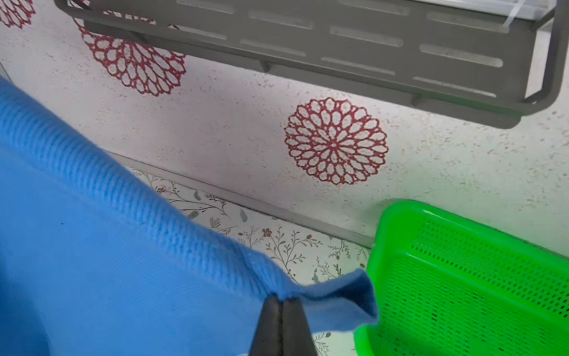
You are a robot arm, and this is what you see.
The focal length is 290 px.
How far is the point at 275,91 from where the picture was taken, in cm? 43.7
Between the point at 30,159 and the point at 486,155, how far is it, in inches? 18.8
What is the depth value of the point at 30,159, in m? 0.102
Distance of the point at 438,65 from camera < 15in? yes
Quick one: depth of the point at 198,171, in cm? 63.5
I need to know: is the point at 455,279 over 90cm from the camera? no
